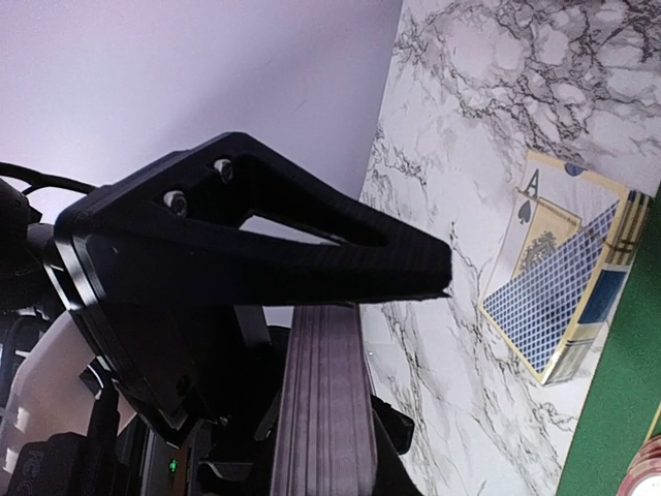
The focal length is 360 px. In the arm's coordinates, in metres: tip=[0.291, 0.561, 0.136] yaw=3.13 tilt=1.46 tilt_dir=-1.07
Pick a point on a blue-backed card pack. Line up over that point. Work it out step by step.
Blue-backed card pack: pixel (574, 229)
Going straight down, the gripper lands at: (590, 394)
Error right in the picture ≈ 0.032 m, ignoring height (the point only appears left of the landing spot because of the viewpoint)
Error up in the picture ≈ 0.061 m
Picture right, in the arm's axes = (cos(yaw), sin(yaw)) = (cos(3.13), sin(3.13)) = (-1.000, 0.012)
Picture up, in the arm's axes = (-sin(yaw), cos(yaw)) = (-0.012, -1.000)
Move = error right × picture right + error up × picture up = 0.032 × (-1.000, 0.012) + 0.061 × (-0.012, -1.000) = (-0.033, -0.061) m
Goal = tip + move = (0.291, 0.561) + (-0.033, -0.061) = (0.258, 0.500) m
Length of the move = √((-0.033)² + (-0.061)²) = 0.069 m
Lined up before moving (within 0.02 m)? 0.069 ≥ 0.02, so no
